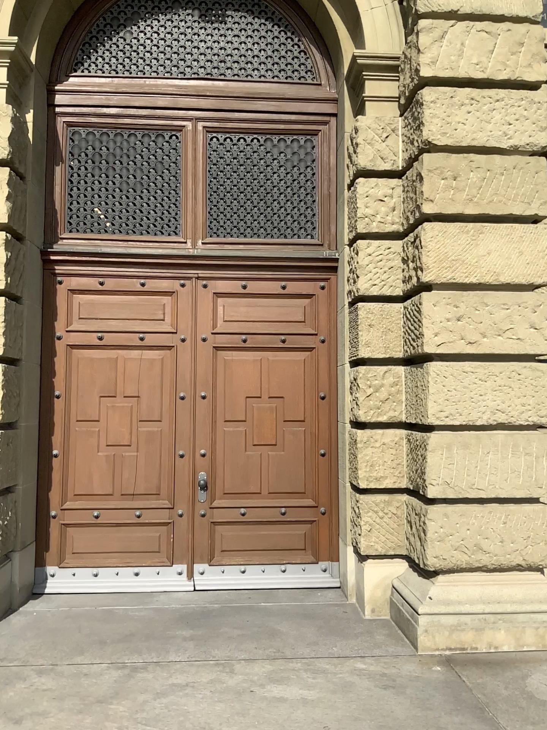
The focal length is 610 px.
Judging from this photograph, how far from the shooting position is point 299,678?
359 centimetres

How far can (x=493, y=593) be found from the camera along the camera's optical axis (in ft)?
13.5

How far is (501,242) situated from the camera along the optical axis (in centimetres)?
439

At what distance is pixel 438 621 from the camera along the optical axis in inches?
158

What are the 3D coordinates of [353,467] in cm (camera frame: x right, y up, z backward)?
(65, -89, -491)

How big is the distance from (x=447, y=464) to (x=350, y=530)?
1.11 m

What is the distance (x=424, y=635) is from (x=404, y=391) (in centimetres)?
169

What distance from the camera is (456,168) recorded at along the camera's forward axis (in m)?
4.46

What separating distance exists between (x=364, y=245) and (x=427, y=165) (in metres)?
0.78

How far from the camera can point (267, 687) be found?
136 inches

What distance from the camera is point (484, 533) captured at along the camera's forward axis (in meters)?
4.25

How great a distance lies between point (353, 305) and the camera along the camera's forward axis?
16.3ft

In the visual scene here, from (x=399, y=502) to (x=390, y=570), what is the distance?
0.51m

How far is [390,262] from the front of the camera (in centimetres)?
479

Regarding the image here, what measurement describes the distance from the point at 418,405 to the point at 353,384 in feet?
1.93

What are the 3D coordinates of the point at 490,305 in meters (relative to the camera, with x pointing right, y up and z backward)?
(1.57, 0.37, -4.37)

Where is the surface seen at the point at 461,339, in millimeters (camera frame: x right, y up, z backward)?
(1362, 127, -4371)
